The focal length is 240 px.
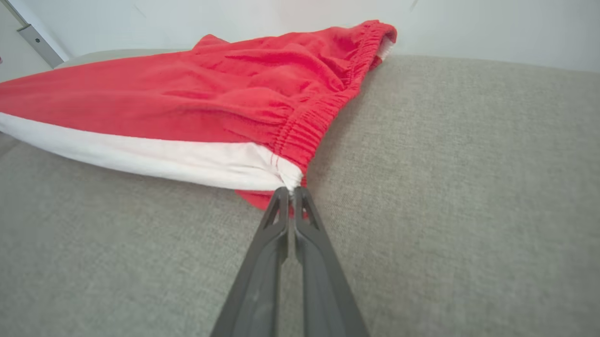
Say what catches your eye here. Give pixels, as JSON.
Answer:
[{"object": "elastic waistband", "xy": [291, 186]}]

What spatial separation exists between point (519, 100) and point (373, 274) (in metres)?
0.160

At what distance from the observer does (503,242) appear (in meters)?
0.095

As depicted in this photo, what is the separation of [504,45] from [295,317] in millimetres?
406

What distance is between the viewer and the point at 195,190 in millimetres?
135

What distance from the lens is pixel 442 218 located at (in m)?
0.105

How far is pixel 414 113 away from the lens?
0.508 feet

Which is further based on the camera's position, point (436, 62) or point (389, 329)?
point (436, 62)

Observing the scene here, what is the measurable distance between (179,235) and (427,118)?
0.161 metres

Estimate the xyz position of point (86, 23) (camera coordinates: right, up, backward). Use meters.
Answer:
(-0.574, 0.390, -0.591)

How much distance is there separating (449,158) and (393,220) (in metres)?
0.051

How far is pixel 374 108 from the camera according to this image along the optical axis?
0.163 m

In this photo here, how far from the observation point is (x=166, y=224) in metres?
0.123

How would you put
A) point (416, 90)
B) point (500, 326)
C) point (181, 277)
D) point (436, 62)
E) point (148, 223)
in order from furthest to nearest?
1. point (436, 62)
2. point (416, 90)
3. point (148, 223)
4. point (181, 277)
5. point (500, 326)

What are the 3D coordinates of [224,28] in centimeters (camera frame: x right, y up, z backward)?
(-14.7, 27.0, -44.5)

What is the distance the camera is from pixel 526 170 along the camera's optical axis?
0.115m

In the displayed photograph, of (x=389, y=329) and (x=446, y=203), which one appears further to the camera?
(x=446, y=203)

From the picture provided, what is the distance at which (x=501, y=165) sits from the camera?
4.69 inches
